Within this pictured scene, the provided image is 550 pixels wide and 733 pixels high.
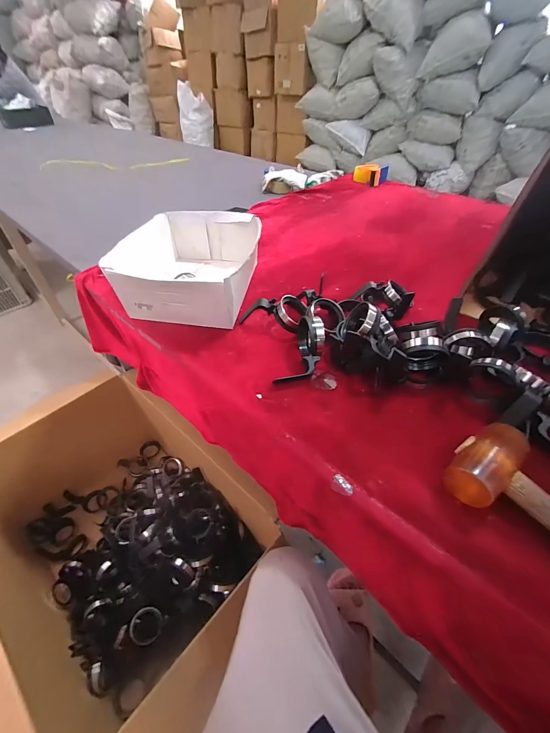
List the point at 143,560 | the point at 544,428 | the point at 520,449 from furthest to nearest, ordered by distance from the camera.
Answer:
the point at 143,560 → the point at 544,428 → the point at 520,449

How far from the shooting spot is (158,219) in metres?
0.68

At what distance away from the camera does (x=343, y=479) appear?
0.38 metres

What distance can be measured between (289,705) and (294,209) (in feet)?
3.91

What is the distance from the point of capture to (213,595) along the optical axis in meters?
0.79

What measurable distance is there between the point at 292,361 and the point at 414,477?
247mm

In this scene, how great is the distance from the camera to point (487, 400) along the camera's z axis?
0.45 m

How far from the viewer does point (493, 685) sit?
34.7cm

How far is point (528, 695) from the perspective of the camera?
32.6cm

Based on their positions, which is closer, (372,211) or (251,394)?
(251,394)

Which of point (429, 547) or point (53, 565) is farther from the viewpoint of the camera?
point (53, 565)

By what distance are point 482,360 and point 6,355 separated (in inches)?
78.11

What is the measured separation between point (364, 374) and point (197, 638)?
1.692 feet

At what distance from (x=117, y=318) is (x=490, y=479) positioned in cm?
69.1

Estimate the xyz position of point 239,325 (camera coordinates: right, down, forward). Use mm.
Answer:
(-71, -83, 587)

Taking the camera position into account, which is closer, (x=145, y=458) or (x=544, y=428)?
(x=544, y=428)

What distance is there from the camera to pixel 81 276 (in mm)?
666

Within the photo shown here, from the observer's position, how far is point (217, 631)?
49.7 centimetres

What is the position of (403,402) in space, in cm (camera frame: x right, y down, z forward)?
(19.8, 5.5, 46.4)

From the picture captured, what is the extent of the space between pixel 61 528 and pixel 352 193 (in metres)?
1.59

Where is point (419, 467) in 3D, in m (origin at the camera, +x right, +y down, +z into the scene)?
(0.191, 0.133, 0.401)

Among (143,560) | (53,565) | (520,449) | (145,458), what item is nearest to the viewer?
(520,449)

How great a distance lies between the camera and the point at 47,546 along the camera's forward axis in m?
0.90
